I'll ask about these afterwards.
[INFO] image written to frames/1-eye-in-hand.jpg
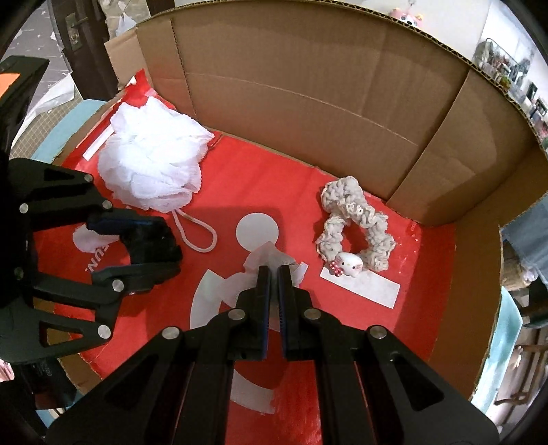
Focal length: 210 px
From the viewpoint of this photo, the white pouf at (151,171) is 131 millimetres away.
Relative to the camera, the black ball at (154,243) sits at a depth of 122 millimetres.
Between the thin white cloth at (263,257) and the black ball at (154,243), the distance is 74 millimetres.
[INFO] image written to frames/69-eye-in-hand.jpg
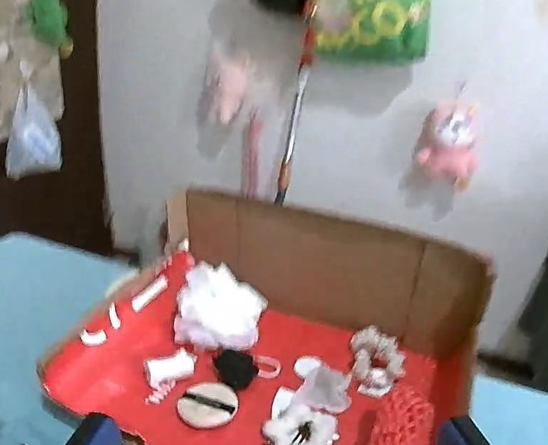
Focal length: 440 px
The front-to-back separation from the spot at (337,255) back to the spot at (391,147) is 883 millimetres.
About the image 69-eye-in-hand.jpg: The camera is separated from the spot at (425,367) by 440 millimetres.
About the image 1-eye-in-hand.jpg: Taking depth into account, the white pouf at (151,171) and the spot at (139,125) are 39 millimetres apart.
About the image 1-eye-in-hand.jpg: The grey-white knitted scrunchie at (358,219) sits 126 millimetres from the camera.
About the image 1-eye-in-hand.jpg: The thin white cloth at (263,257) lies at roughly 140 millimetres from the camera.
